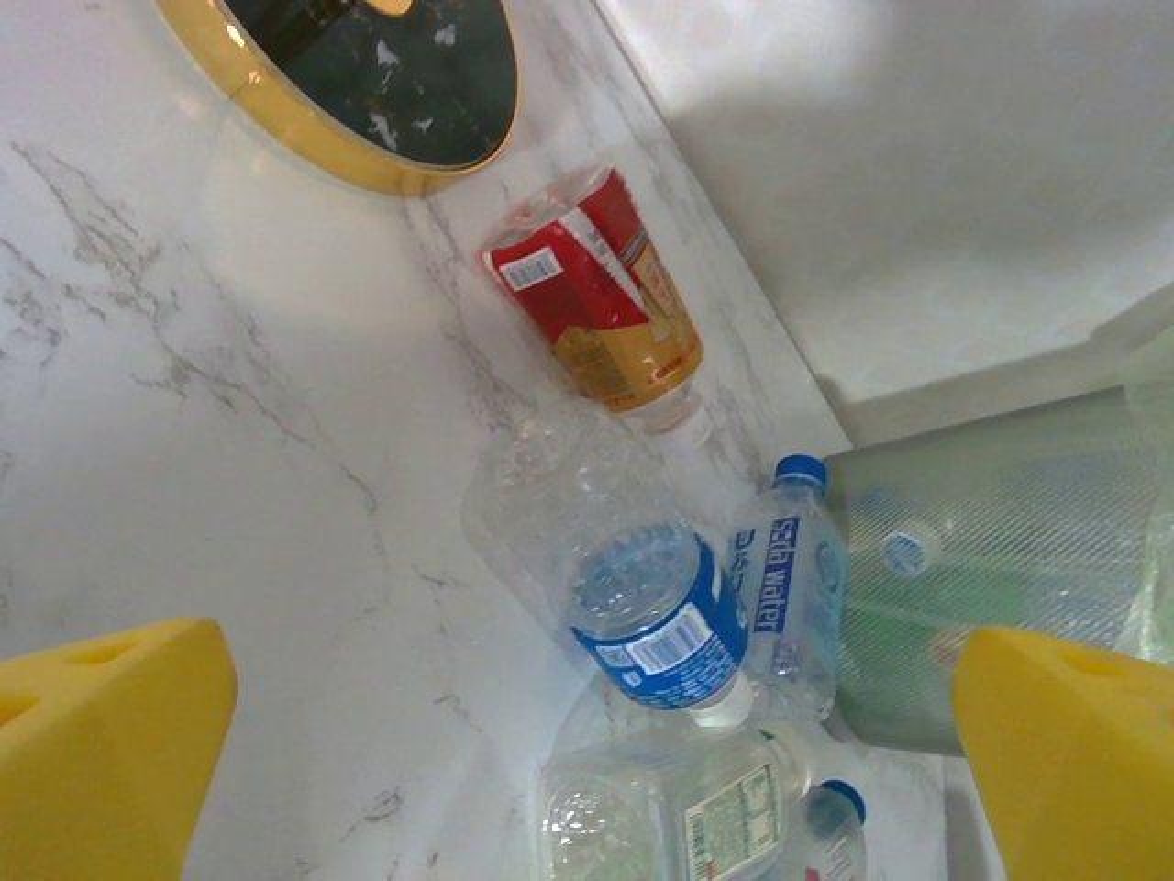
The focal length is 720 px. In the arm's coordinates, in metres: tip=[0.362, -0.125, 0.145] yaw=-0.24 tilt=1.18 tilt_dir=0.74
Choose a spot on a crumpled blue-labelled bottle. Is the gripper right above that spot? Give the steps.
Crumpled blue-labelled bottle: at (633, 588)
Where the gripper would land: (141, 673)
Error right in the image: about 0.155 m
Error up in the image: about 0.038 m
Image right, in the arm's axes = (cos(yaw), sin(yaw)) = (cos(-0.24), sin(-0.24)) = (0.971, -0.238)
Image up, in the arm's axes = (-sin(yaw), cos(yaw)) = (0.238, 0.971)
Move = error right * image right + error up * image up = 0.155 * (0.971, -0.238) + 0.038 * (0.238, 0.971) = (0.160, 0.000) m
New position = tip + move = (0.362, -0.125) + (0.160, 0.000) = (0.522, -0.125) m
Length of the move = sqrt(0.160^2 + 0.000^2) = 0.160 m
Lined up (within 0.02 m)? 0.160 >= 0.02, so no
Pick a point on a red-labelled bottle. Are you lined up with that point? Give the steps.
Red-labelled bottle: at (595, 292)
Where the gripper would land: (141, 673)
Error right in the image: about 0.115 m
Error up in the image: about 0.147 m
Image right, in the arm's axes = (cos(yaw), sin(yaw)) = (cos(-0.24), sin(-0.24)) = (0.971, -0.238)
Image up, in the arm's axes = (-sin(yaw), cos(yaw)) = (0.238, 0.971)
Move = error right * image right + error up * image up = 0.115 * (0.971, -0.238) + 0.147 * (0.238, 0.971) = (0.147, 0.115) m
New position = tip + move = (0.362, -0.125) + (0.147, 0.115) = (0.509, -0.010) m
Length of the move = sqrt(0.147^2 + 0.115^2) = 0.187 m
Lined up (within 0.02 m)? 0.187 >= 0.02, so no
